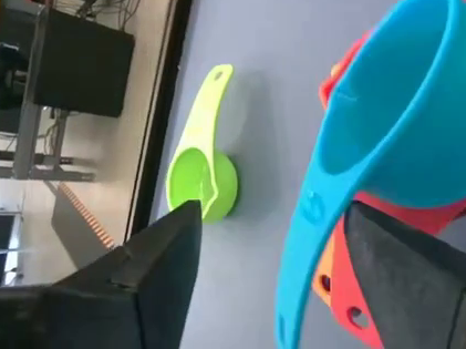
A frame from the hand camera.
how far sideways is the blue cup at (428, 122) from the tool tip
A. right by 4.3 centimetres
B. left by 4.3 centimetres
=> A. right by 4.3 centimetres
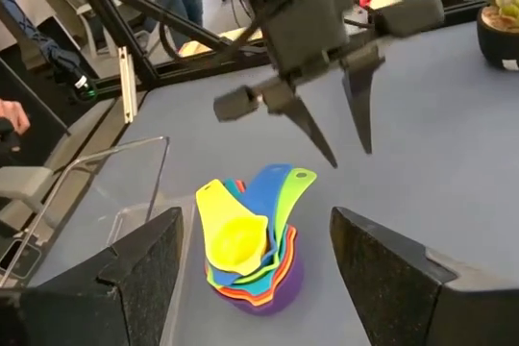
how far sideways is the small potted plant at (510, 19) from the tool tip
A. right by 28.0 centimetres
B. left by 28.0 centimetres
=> A. right by 28.0 centimetres
